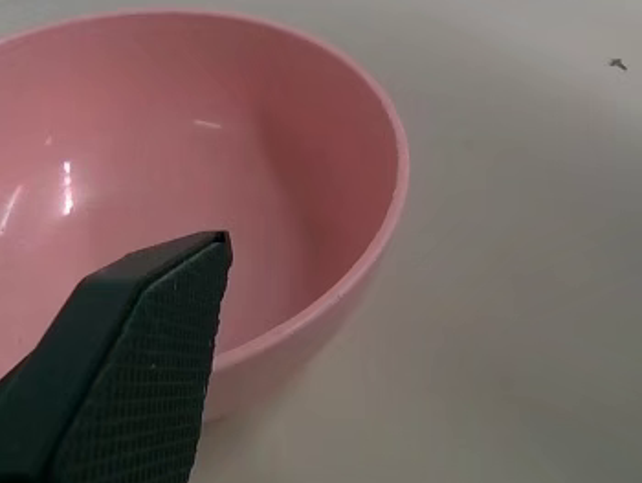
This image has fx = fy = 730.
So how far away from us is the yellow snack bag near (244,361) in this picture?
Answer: I'd need a view that shows the yellow snack bag, and this one doesn't.
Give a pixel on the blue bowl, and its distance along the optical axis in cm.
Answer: I can't answer that: there isn't a blue bowl in the photo.
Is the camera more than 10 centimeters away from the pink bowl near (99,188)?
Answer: yes
